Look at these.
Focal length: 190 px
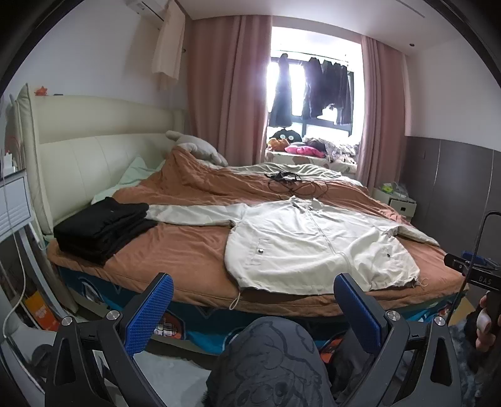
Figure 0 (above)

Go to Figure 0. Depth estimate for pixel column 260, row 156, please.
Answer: Roughly 6.6 feet
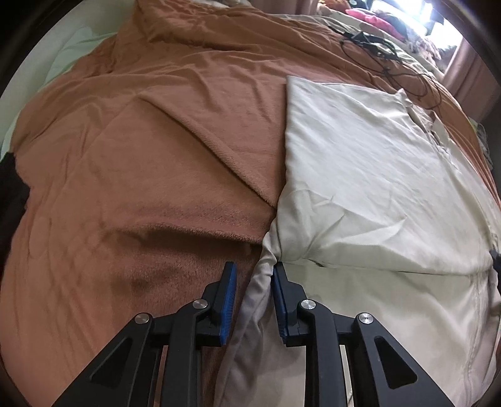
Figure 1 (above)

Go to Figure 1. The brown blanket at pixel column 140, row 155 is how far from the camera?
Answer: Roughly 0.6 feet
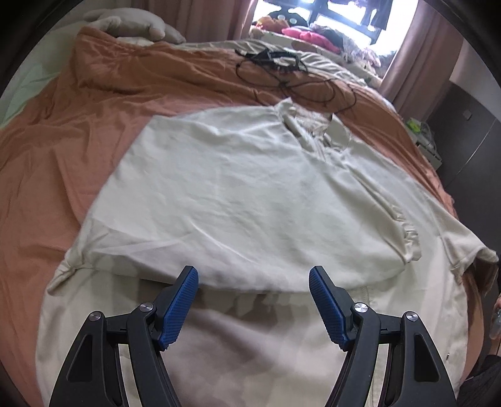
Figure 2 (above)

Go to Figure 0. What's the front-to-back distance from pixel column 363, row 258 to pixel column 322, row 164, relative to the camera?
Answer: Roughly 5.1 feet
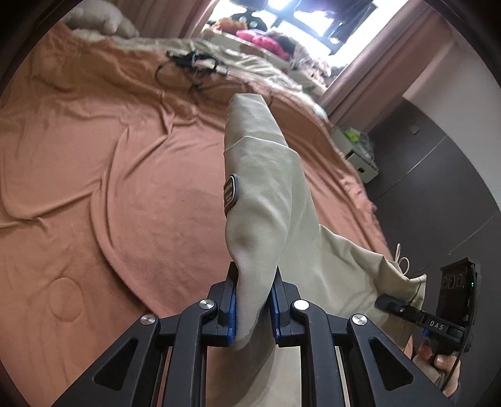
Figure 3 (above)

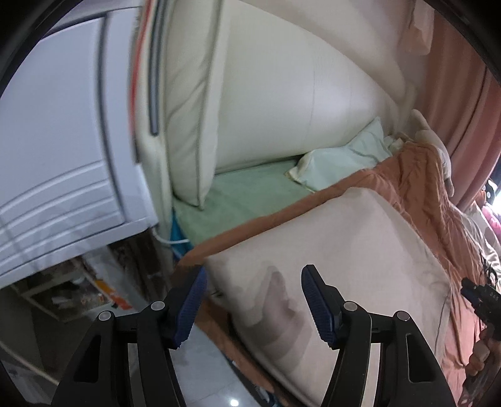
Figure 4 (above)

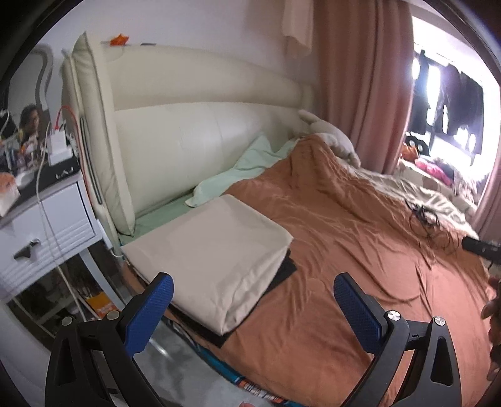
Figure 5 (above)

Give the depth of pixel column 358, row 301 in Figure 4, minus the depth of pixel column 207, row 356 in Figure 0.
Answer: -1.6 feet
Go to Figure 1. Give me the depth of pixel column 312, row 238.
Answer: Roughly 0.4 feet
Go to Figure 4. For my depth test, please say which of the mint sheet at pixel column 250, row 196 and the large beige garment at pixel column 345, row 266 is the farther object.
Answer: The mint sheet
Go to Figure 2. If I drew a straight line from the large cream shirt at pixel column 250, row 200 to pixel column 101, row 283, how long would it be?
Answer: Roughly 0.6 feet
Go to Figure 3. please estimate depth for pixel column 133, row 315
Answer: Roughly 0.6 feet
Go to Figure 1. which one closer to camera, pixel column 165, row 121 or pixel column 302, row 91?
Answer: Pixel column 165, row 121
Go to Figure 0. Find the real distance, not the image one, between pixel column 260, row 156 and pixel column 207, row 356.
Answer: Roughly 6.1 feet
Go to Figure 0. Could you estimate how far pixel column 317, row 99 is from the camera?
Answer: Roughly 6.6 feet
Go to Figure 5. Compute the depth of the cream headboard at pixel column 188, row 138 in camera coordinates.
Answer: Roughly 2.3 feet
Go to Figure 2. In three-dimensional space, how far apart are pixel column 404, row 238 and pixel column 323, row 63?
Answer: Roughly 3.5 feet
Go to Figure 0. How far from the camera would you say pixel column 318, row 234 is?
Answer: Roughly 2.3 feet
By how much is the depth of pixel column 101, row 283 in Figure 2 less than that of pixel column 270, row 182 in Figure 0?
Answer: 3.7 feet
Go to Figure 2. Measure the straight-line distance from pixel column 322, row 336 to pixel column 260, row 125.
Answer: Roughly 1.2 feet
